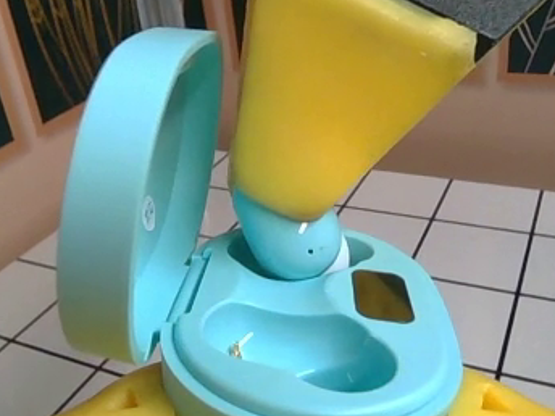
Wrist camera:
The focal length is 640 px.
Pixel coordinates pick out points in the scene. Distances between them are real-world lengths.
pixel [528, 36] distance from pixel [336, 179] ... 0.677 meters
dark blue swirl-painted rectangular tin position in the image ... not found
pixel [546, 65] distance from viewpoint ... 0.697 meters
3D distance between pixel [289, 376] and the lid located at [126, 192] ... 0.029 meters
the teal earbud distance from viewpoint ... 0.101 meters
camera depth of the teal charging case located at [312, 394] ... 0.071 meters
